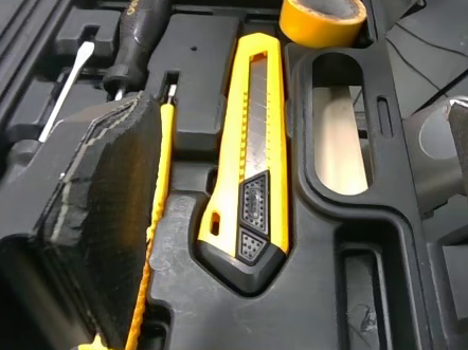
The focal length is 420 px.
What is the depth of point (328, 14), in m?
0.218
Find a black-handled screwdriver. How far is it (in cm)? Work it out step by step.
Location: (145, 18)
Endpoints: (118, 35), (153, 48)
Size in pixels = √((153 - 118)² + (48 - 35)²) = 37 px
Actual size ≈ 1.8 cm
Depth = focal length · actual size / size in pixels = 420 · 1.8 / 37 = 20.4 cm
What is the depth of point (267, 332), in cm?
14.1
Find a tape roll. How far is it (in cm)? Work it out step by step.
Location: (324, 15)
Endpoints: (281, 6), (361, 24)
Size in pixels = √((361 - 281)² + (24 - 6)²) = 82 px
Actual size ≈ 4.3 cm
Depth = focal length · actual size / size in pixels = 420 · 4.3 / 82 = 22.0 cm
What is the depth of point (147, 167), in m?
0.085
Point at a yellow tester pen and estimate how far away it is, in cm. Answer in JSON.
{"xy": [244, 232], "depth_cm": 15.5}
